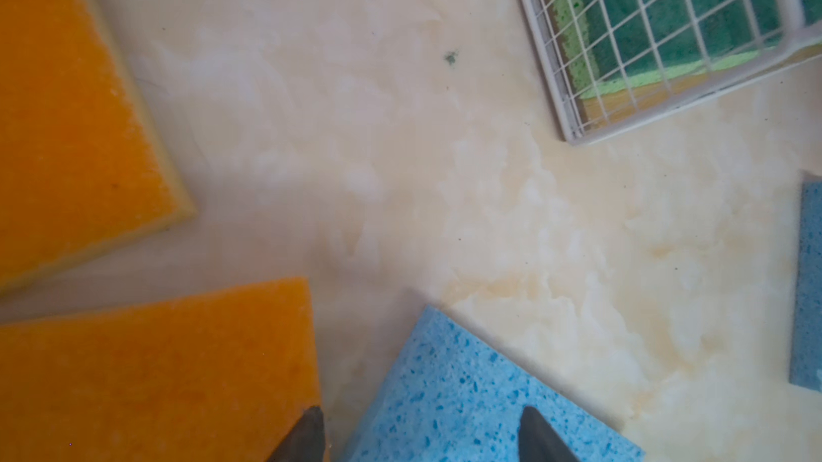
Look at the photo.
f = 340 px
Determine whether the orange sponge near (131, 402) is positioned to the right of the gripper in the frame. no
